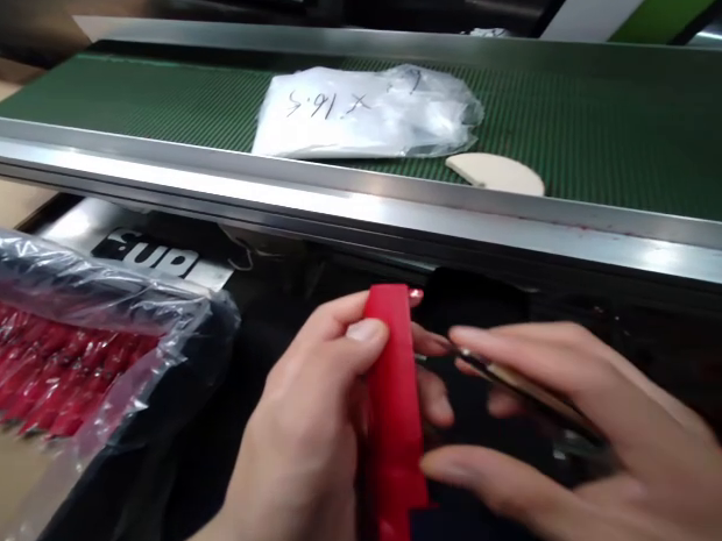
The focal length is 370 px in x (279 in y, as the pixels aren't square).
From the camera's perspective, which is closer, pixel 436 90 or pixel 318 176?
pixel 318 176

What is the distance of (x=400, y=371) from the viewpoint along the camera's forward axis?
0.545 feet

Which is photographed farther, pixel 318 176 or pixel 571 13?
pixel 571 13

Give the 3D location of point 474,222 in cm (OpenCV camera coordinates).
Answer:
(9.6, -5.6, 31.9)

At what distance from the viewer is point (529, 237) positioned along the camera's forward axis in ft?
1.03

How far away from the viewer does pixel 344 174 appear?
0.33 m

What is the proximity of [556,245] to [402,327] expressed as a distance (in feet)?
0.68

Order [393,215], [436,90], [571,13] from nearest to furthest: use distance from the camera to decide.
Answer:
[393,215] < [436,90] < [571,13]

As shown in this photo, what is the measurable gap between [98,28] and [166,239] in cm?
45.9

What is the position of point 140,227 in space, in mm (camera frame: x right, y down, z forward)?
(-371, -95, 585)

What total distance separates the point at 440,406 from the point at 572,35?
0.60 m

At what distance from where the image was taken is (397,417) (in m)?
0.16

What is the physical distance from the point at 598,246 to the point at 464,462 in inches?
10.00

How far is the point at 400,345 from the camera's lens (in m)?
0.17

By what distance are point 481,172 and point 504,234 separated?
8.5 cm

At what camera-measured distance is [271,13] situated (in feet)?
1.53

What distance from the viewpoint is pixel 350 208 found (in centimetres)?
33.3

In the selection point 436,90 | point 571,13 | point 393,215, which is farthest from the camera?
point 571,13

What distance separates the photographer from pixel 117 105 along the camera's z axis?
42.2 centimetres

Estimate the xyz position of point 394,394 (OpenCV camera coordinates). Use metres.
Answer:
(0.012, 0.065, 0.164)

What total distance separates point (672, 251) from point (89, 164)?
0.56 m

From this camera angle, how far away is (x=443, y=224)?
0.32 meters
